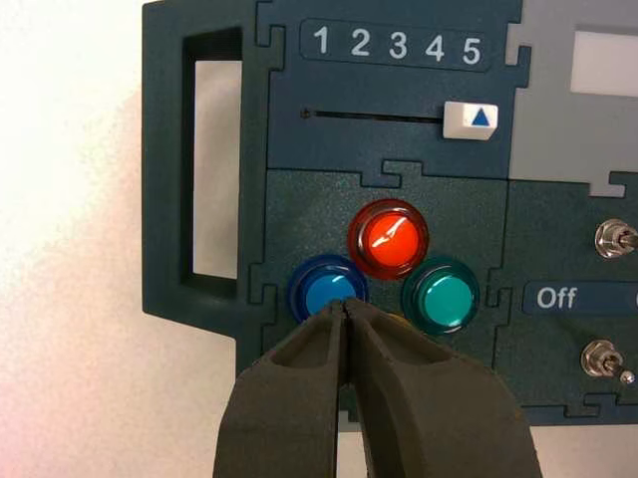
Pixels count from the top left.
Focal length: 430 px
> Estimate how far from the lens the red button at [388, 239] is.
16.6 cm
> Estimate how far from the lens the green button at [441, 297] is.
17.0 cm
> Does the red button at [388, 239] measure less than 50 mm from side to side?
yes
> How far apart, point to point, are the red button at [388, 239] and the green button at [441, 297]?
3.2 cm
